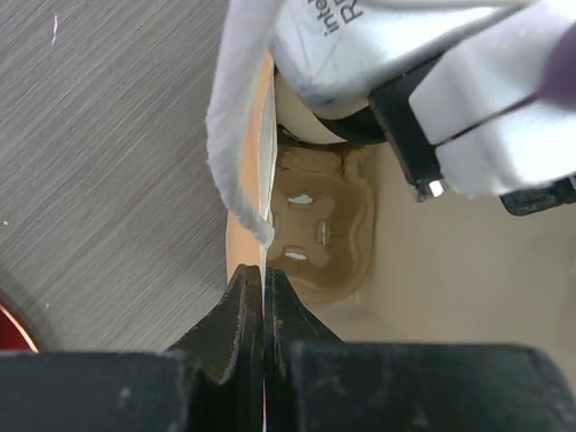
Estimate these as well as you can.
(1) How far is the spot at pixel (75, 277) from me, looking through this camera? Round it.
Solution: Roughly 0.35 m.
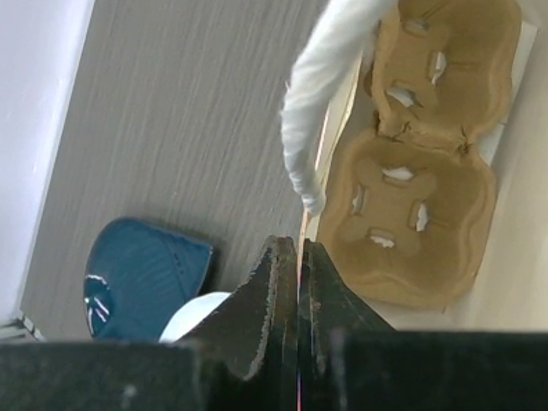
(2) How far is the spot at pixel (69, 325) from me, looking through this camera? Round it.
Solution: Roughly 0.71 m.
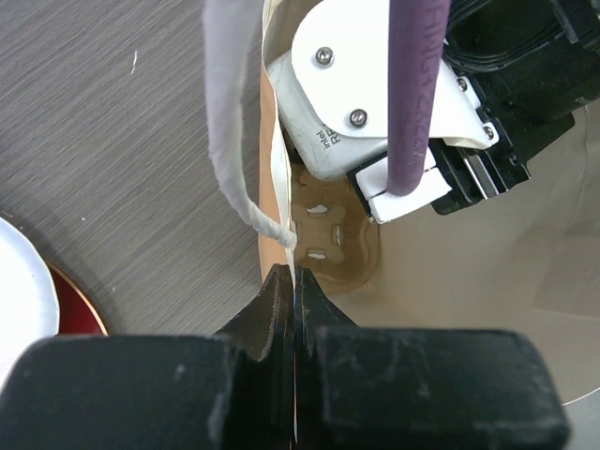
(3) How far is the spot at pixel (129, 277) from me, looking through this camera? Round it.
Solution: Roughly 0.35 m.
